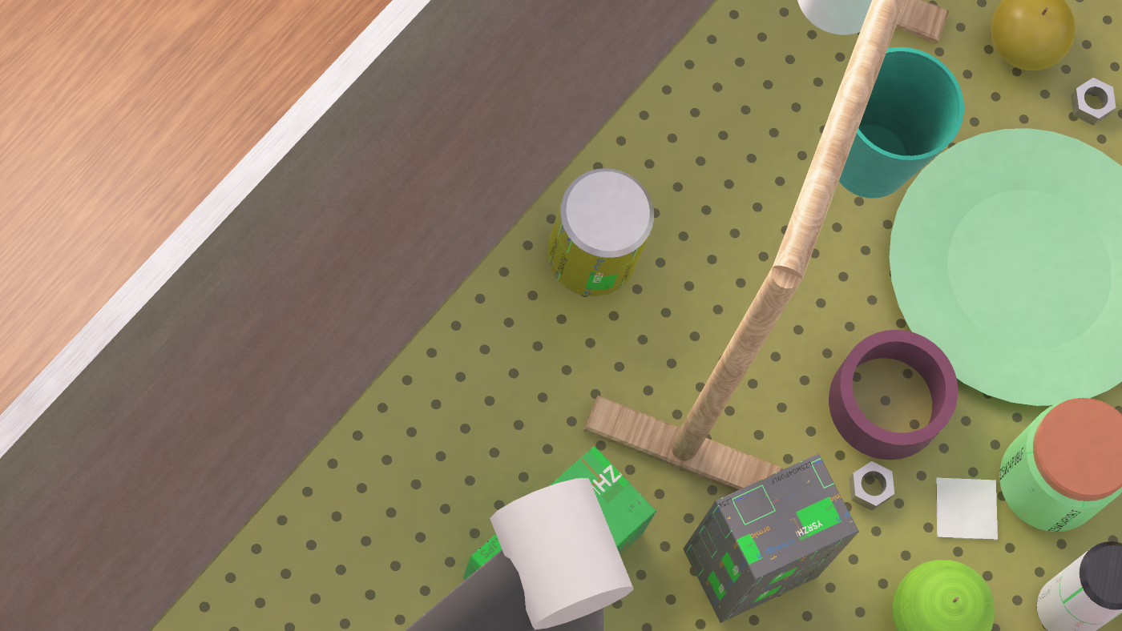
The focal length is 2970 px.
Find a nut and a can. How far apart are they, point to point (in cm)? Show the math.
Nut: pixel (1098, 91), depth ≈ 250.8 cm
Can: pixel (599, 231), depth ≈ 231.5 cm
Offset across the image ≈ 44.2 cm
Depth offset = 250.8 - 231.5 = 19.3 cm
Total distance = √(offset across the image² + depth offset²) = √(44.2² + 19.3²) = 48.2 cm
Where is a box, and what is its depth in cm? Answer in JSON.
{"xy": [769, 537], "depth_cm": 220.0}
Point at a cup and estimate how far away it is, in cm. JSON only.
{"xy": [903, 122], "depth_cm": 212.2}
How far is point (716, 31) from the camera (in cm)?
249.6
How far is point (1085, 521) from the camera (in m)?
2.38
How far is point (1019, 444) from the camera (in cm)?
234.9
